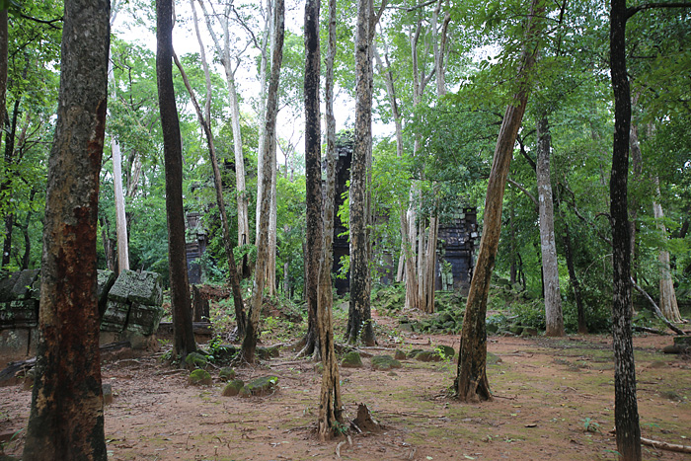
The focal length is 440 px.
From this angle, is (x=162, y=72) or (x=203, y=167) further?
(x=203, y=167)

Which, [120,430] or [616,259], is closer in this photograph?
[616,259]

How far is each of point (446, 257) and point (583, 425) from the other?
19.5 m

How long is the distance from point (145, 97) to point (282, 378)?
20.2 meters

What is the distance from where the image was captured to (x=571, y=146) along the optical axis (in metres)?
14.8

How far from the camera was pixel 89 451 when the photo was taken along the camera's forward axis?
2.99 m

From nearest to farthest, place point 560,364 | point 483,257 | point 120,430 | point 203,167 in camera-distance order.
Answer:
point 120,430
point 483,257
point 560,364
point 203,167

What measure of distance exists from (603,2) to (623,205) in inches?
312

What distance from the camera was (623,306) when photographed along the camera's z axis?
11.5 feet

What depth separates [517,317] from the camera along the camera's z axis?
49.4ft

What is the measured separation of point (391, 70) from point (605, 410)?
1895 cm

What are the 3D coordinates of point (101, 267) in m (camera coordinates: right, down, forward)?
(-15.71, 2.35, 28.42)

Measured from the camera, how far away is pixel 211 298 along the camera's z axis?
1753 cm

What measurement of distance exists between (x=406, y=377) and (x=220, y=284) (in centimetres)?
1334

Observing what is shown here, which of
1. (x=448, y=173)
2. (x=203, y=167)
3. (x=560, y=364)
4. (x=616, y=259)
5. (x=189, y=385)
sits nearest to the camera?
(x=616, y=259)

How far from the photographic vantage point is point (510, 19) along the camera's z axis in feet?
17.4

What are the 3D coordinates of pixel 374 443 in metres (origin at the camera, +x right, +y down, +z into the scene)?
(0.27, 2.00, 4.15)

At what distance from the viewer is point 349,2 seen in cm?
1733

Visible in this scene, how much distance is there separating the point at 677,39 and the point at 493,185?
4.14 metres

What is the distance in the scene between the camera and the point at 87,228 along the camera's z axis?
3043mm

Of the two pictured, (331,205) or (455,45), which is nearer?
(331,205)

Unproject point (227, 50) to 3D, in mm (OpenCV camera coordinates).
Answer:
(-4884, -7439, 18297)

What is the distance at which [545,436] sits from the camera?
4.44m
